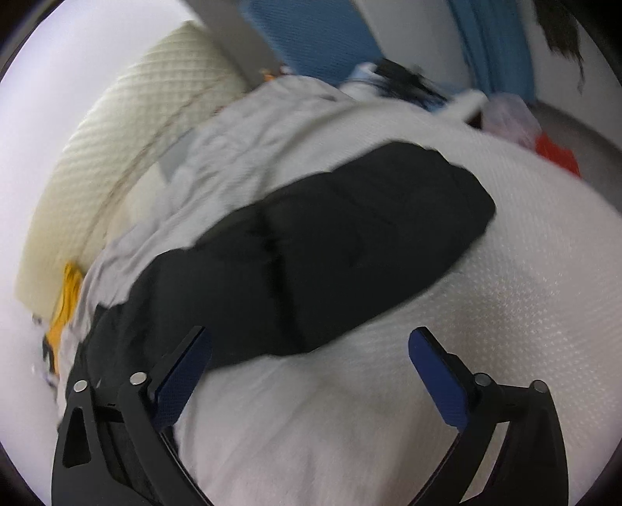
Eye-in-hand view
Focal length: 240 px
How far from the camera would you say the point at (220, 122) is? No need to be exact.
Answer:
0.50 m
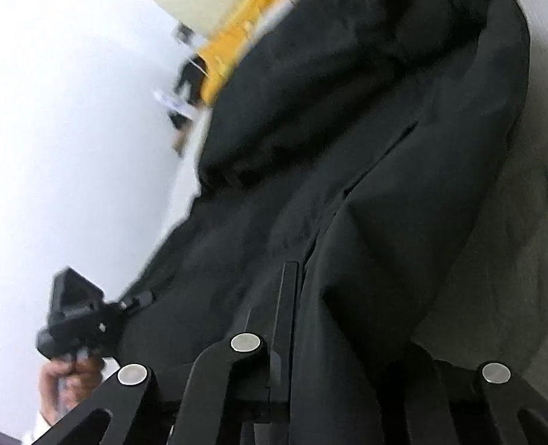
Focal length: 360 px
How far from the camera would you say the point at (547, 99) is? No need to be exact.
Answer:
0.20 m
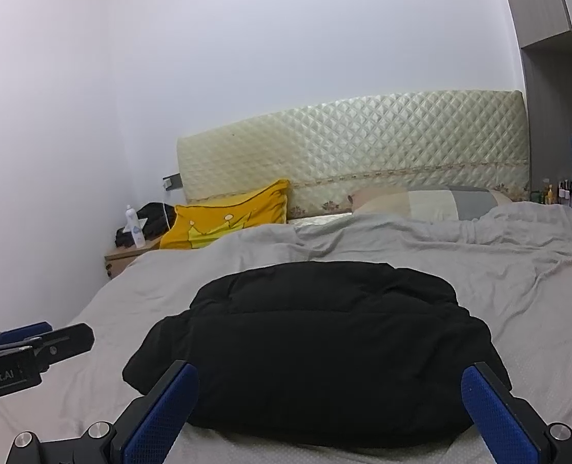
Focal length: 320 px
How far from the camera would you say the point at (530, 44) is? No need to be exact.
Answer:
0.87 m
